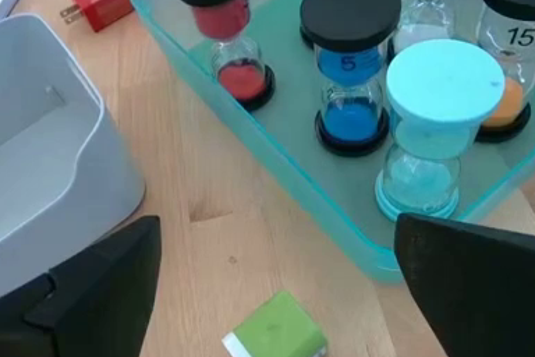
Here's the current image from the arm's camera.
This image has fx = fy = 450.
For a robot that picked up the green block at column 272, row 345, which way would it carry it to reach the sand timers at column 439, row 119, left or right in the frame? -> Right
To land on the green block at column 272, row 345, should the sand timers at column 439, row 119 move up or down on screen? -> Down
